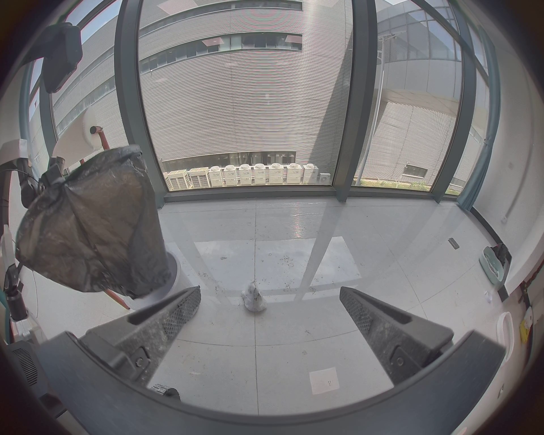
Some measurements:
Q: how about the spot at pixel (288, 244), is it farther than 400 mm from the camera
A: Yes
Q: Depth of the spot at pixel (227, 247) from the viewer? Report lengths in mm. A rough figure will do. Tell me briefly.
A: 765 mm.
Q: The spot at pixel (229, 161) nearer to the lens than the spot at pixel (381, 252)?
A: No
